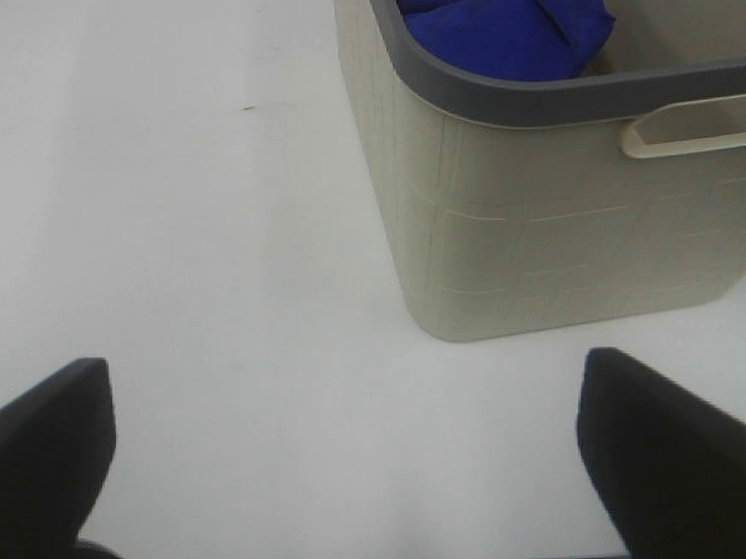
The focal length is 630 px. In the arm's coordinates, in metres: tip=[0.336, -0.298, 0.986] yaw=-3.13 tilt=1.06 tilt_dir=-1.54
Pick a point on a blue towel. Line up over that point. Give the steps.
Blue towel: pixel (513, 17)
Spot straight below the gripper: below the image
Offset right in the image ≈ 0.120 m
Offset up in the image ≈ 0.346 m
Image right, in the arm's axes = (cos(yaw), sin(yaw)) = (cos(-3.13), sin(-3.13)) = (-1.000, -0.012)
Image up, in the arm's axes = (-sin(yaw), cos(yaw)) = (0.012, -1.000)
Move = offset right · image right + offset up · image up = 0.120 · (-1.000, -0.012) + 0.346 · (0.012, -1.000) = (-0.116, -0.347) m
New position = tip + move = (0.336, -0.298) + (-0.116, -0.347) = (0.220, -0.645) m
Length of the move = √((-0.116)² + (-0.347)²) = 0.366 m
Lined up already (within 0.02 m)? 0.366 ≥ 0.02, so no
